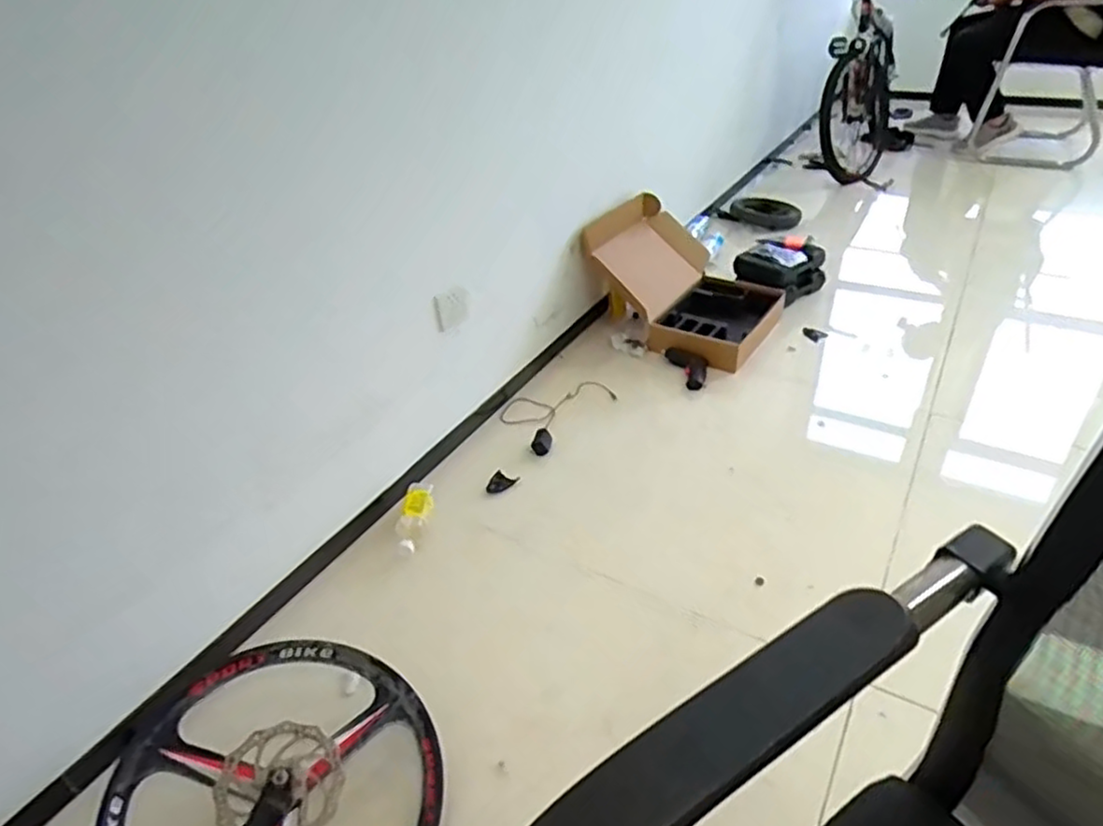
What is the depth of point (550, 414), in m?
1.737
